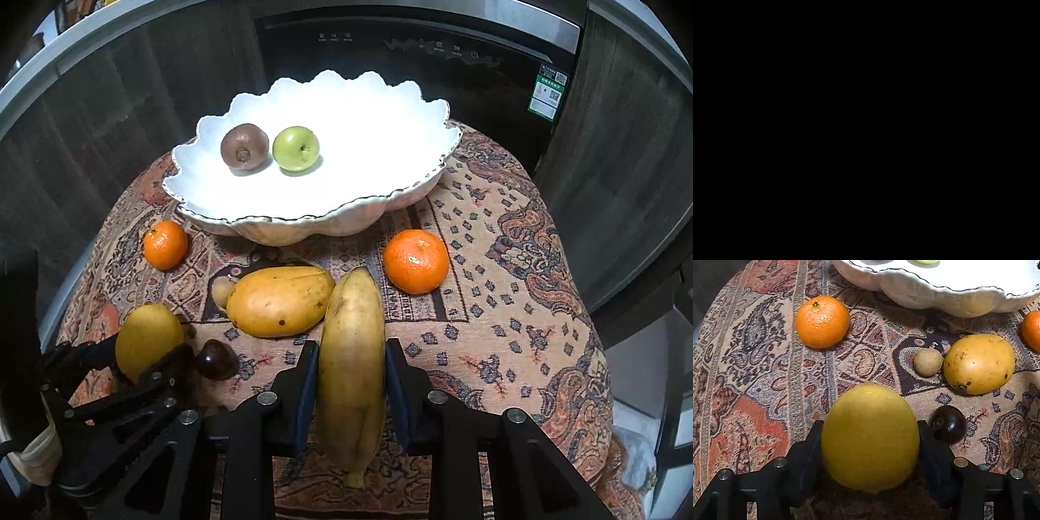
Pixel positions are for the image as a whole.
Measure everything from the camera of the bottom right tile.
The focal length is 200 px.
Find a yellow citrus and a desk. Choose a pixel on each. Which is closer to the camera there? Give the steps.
Yellow citrus: pixel (870, 436), depth ≈ 8.8 cm
Desk: pixel (749, 334), depth ≈ 18.8 cm
Depths: 8.8 < 18.8
Answer: yellow citrus
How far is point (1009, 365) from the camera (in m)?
0.13
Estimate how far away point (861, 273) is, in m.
0.14
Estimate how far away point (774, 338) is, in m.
0.18
